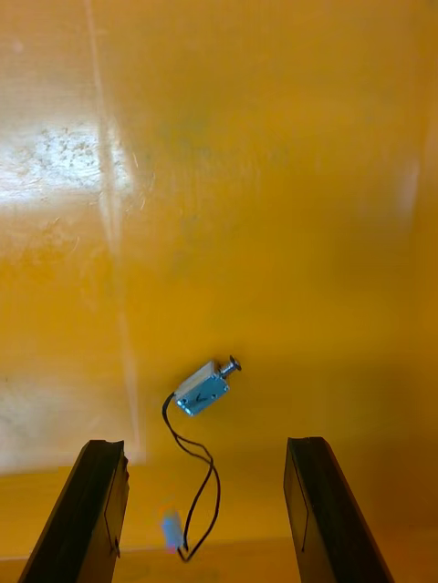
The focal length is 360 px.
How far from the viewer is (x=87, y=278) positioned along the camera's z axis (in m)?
0.135

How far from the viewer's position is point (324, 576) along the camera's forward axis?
6.8 cm

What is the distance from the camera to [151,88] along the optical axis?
120 millimetres

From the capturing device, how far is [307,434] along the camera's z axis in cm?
15.7

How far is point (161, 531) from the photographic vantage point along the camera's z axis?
0.549 feet

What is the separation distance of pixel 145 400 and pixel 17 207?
9.0 cm

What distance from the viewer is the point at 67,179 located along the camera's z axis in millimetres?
126

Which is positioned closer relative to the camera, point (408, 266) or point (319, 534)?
point (319, 534)

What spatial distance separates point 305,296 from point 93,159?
0.305 ft

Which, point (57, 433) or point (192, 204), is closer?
point (192, 204)

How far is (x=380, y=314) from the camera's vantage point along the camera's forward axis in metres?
0.144

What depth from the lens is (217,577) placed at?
160 millimetres

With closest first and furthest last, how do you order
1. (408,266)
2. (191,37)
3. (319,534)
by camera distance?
(319,534) → (191,37) → (408,266)

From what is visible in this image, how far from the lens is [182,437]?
6.10 inches

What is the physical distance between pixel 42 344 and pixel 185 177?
0.282 feet

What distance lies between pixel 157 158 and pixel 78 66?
0.038m

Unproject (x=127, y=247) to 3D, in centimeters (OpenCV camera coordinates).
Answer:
(-3.1, -1.3, 13.3)

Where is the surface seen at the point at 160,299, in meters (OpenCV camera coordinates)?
(-0.019, 0.006, 0.139)

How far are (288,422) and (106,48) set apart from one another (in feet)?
0.518

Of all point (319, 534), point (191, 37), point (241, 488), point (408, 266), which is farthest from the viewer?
point (241, 488)

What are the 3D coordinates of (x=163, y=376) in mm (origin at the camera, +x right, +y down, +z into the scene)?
(-19, 39, 147)

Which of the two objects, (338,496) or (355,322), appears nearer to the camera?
(338,496)

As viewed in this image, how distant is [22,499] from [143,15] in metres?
0.200
